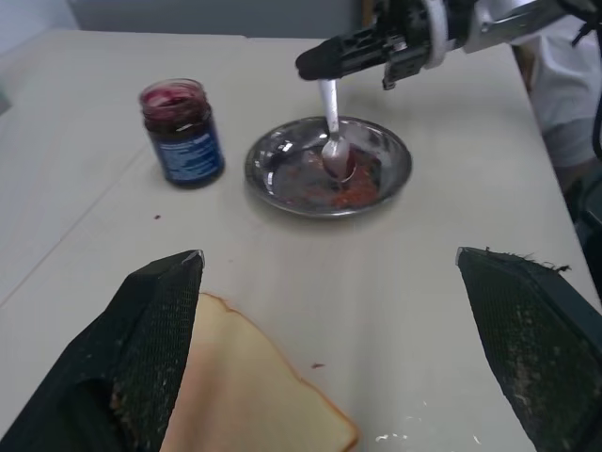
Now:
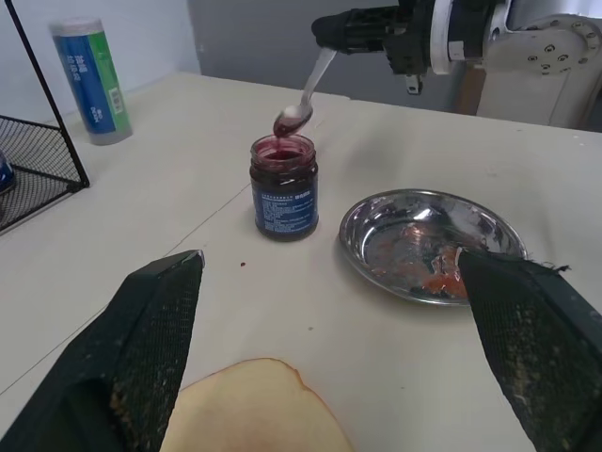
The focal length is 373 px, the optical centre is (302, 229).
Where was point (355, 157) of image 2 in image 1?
[255, 96]
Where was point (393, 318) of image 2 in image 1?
[304, 236]
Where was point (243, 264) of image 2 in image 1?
[157, 217]
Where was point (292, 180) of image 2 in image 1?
[188, 125]
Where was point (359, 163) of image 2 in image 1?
[260, 101]
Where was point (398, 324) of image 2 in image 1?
[308, 240]
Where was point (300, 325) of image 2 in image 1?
[220, 259]
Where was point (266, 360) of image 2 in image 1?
hidden
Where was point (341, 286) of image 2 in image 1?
[255, 218]
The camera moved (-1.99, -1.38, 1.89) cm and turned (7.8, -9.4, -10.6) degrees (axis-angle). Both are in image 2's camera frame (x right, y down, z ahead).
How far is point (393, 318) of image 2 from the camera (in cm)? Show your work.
Match in image 1: (304, 236)
Lens distortion: small
Without the rotation = (304, 236) rotated by (-7.8, 9.4, 10.6) degrees = (360, 294)
Disparity in x = 360 - 393 = -33 px
Pixels from centre = 360 - 302 = 58 px
Depth = (focal length × move right - pixels from centre × move ahead) / disparity = (373 × (-1.99) - 58 × 1.89) / (-33) = (-742.27 - 109.62) / (-33) = -851.89 / (-33) = 25.8 cm
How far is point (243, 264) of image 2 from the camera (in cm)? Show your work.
Match in image 1: (157, 217)
Lens distortion: small
Without the rotation = (157, 217) rotated by (-7.8, 9.4, 10.6) degrees = (223, 247)
Disparity in x = 223 - 243 = -20 px
Pixels from centre = 223 - 302 = -79 px
Depth = (focal length × move right - pixels from centre × move ahead) / disparity = (373 × (-1.99) - (-79) × 1.89) / (-20) = (-742.27 - (-149.31)) / (-20) = -592.96 / (-20) = 29.6 cm
